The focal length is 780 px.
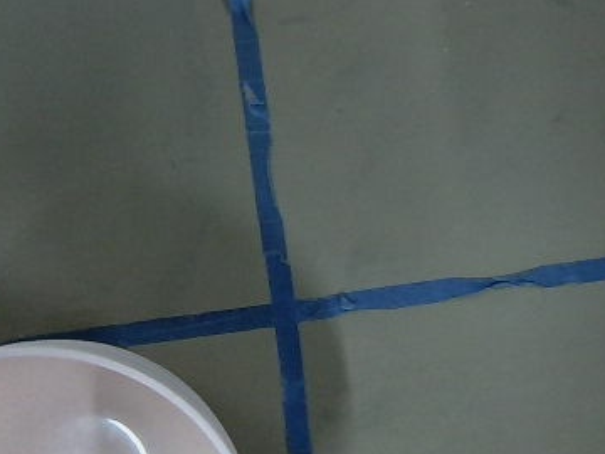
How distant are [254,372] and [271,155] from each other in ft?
0.297

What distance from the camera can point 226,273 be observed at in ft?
1.054

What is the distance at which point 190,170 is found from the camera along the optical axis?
1.033 ft

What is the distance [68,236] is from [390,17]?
6.17 inches

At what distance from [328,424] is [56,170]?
0.153 m

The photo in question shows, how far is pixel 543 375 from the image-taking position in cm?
32.7

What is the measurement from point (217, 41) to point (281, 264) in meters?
0.094

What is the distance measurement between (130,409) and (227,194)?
99 mm

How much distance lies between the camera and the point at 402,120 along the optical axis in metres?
0.312

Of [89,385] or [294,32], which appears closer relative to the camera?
[294,32]

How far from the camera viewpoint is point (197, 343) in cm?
32.5

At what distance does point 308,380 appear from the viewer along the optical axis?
32.8 centimetres

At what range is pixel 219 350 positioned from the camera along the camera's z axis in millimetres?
326

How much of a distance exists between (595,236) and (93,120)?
0.211 metres

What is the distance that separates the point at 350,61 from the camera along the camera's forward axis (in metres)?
0.308

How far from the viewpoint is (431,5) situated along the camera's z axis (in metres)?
0.305

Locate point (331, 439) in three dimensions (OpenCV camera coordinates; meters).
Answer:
(0.013, 0.090, 0.332)

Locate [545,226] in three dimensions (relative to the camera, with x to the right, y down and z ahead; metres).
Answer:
(0.101, 0.000, 0.318)

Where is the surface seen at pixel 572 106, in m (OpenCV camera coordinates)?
(0.110, -0.049, 0.311)
